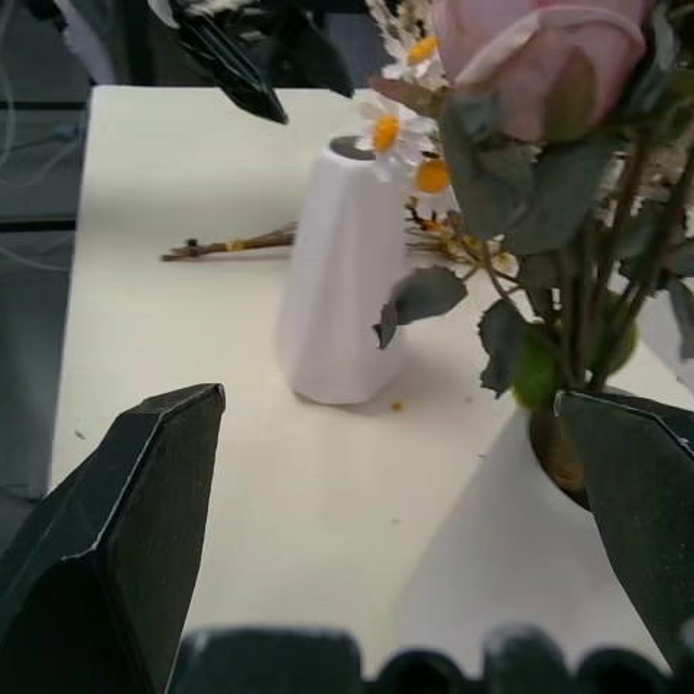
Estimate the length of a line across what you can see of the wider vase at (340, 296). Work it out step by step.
Physical span ≈ 14.7 cm
Opposite edges: (337, 404), (346, 138)
Apparent span = √((346 − 337)² + (404 − 138)²) = 266 px
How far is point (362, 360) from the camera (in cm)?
31.9
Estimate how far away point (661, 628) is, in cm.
7.2
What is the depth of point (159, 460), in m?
0.07
